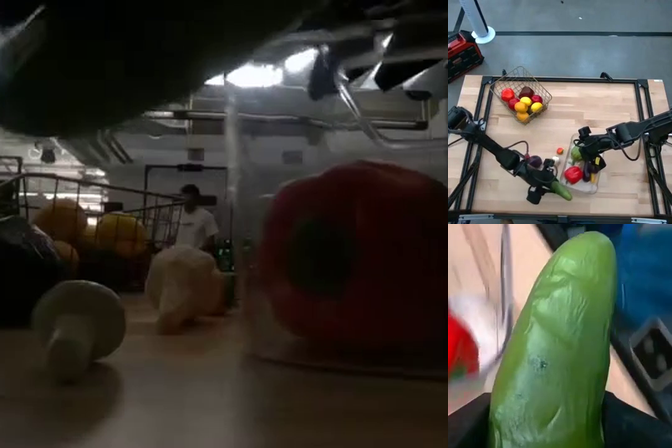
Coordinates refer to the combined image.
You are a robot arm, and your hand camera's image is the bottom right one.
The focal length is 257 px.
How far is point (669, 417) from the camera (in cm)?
19.8
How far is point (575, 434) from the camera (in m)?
0.08
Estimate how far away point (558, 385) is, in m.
0.08
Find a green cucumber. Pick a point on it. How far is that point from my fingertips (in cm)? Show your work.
Where the fingertips would meet: pixel (546, 404), depth ≈ 11.0 cm
Green cucumber: pixel (554, 365), depth ≈ 8.2 cm
Forward = object depth − fingertip depth = 8.2 − 11.0 = -2.8 cm
Right of the fingertips ≈ 0.0 cm
Down from the fingertips ≈ -1.7 cm
Straight-line distance = √(forward² + right² + down²) = √((-2.8)² + 0.0² + (-1.7)²) = 3.3 cm
